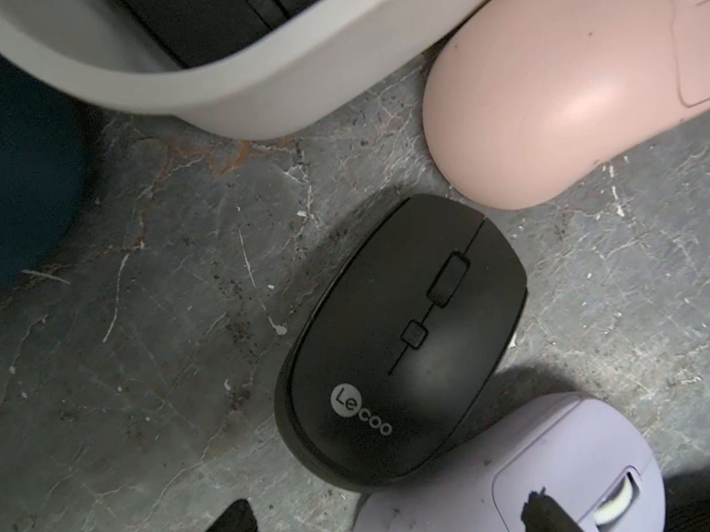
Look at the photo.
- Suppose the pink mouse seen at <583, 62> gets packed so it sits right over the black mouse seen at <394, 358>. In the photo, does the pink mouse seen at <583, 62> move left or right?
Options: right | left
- left
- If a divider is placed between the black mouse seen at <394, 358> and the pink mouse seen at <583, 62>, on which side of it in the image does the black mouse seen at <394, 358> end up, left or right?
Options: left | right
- left
